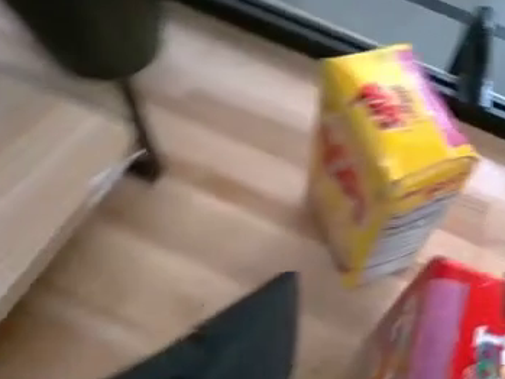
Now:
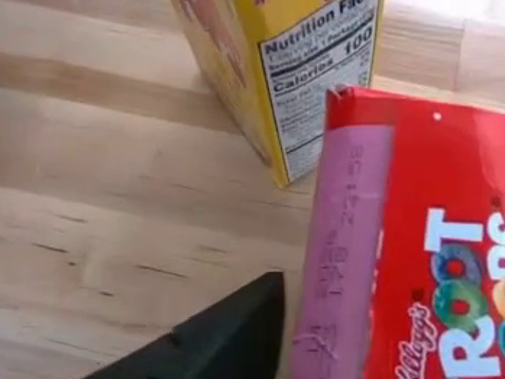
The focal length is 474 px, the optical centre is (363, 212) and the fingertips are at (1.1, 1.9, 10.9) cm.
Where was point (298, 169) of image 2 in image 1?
[366, 278]
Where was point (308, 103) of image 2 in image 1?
[394, 244]
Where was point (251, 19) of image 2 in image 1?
[392, 205]
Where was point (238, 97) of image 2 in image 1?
[343, 228]
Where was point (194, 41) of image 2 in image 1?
[318, 181]
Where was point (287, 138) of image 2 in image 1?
[370, 261]
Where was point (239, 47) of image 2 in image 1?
[373, 211]
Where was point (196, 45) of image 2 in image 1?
[317, 183]
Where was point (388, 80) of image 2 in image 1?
[438, 231]
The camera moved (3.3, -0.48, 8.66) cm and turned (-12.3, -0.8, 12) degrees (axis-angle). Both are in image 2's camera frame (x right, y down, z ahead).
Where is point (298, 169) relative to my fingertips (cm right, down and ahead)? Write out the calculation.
In image 1: (366, 278)
Lens distortion: small
With the camera's turn undone = (366, 278) rotated by (12.3, 0.8, -12) degrees = (376, 174)
Disparity in x = 376 − 298 = 78 px
Pixels from centre = 376 − 363 = 13 px
Depth = (focal length × move right − pixels from centre × move ahead) ÷ disparity = (474 × 3.3 − 13 × 8.66) ÷ 78 = (1564.2 − 112.58) ÷ 78 = 1451.62 ÷ 78 = 18.6 cm
Right of the camera = (x − centre x) × depth ÷ focal length = (298 − 363) × 18.6 ÷ 474 = -2.6 cm
Down from the camera = (y − centre y) × depth ÷ focal length = (169 − 212) × 18.6 ÷ 474 = -1.7 cm
From the fingertips = (right, down, depth) − fingertips = (-2.6, -1.7, 18.6) − (1.1, 1.9, 10.9) = (-3.7, -3.6, 7.7) cm
Between the fingers? no
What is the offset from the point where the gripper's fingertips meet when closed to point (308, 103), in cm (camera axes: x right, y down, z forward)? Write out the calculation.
In image 1: (394, 244)
Lens distortion: small
With the camera's turn undone = (394, 244) rotated by (12.3, 0.8, -12) degrees = (396, 134)
Disparity in x = 396 − 308 = 88 px
Pixels from centre = 396 − 363 = 33 px
Depth = (focal length × move right − pixels from centre × move ahead) ÷ disparity = (474 × 3.3 − 33 × 8.66) ÷ 88 = (1564.2 − 285.78) ÷ 88 = 1278.42 ÷ 88 = 14.5 cm
Right of the camera = (x − centre x) × depth ÷ focal length = (308 − 363) × 14.5 ÷ 474 = -1.7 cm
Down from the camera = (y − centre y) × depth ÷ focal length = (103 − 212) × 14.5 ÷ 474 = -3.3 cm
From the fingertips = (right, down, depth) − fingertips = (-1.7, -3.3, 14.5) − (1.1, 1.9, 10.9) = (-2.8, -5.2, 3.6) cm
Between the fingers? no
